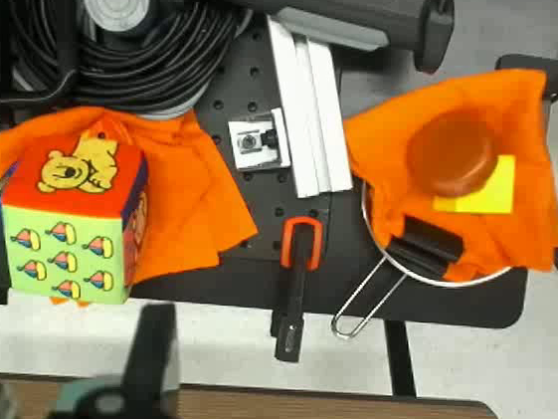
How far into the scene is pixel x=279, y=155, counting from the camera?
about 534mm

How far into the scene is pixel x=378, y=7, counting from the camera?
about 469mm

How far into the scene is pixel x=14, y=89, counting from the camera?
about 530mm

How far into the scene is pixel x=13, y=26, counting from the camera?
about 518mm

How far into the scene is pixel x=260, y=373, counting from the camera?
about 1252mm

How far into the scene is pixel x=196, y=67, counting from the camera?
about 516mm

